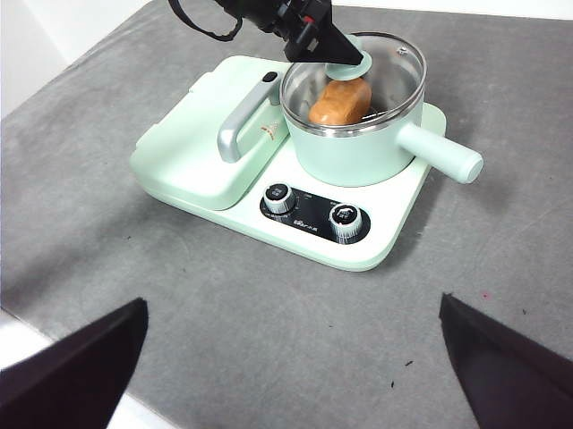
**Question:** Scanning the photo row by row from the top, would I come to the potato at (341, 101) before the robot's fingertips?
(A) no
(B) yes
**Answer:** B

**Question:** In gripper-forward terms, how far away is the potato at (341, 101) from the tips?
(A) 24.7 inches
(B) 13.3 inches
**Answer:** B

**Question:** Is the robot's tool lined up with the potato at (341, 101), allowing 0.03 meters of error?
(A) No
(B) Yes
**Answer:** A

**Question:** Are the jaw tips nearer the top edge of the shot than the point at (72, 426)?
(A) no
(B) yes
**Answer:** B

